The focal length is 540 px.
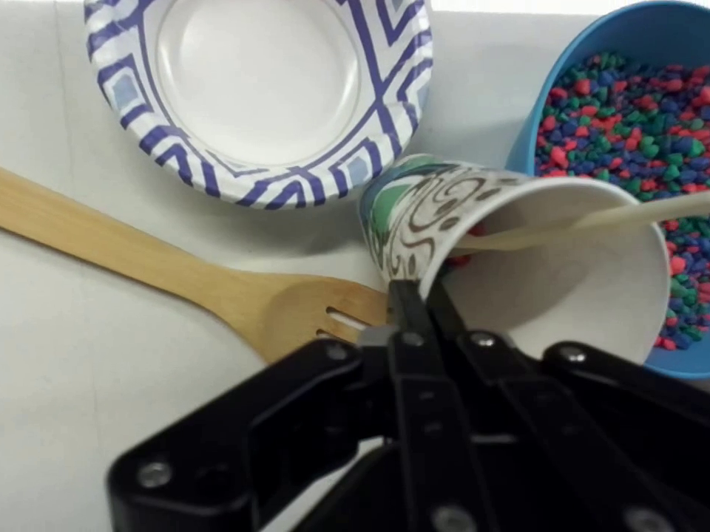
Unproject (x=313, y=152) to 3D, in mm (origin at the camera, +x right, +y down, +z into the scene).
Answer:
(-21, -55, 264)

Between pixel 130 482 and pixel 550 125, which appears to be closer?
pixel 130 482

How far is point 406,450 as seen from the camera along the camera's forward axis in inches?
3.29

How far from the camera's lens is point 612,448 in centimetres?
8.7

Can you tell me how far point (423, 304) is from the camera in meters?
0.152

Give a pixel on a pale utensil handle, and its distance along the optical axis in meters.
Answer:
(586, 226), 0.178 meters

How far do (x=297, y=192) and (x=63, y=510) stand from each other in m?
0.169

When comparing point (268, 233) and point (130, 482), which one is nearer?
point (130, 482)

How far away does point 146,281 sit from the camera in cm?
23.4

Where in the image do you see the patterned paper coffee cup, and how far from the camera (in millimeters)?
(430,210), 181 millimeters

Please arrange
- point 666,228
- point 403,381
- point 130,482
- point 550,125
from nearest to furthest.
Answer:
point 130,482, point 403,381, point 550,125, point 666,228

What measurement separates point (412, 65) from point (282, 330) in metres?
0.137

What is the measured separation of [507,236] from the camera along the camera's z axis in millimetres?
197

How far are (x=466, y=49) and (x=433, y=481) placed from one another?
275mm

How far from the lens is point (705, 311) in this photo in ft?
0.958

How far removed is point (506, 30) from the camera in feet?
1.021

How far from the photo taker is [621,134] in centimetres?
29.5

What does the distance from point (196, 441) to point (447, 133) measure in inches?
9.47

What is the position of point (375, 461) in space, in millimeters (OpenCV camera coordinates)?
(3, 33, 91)
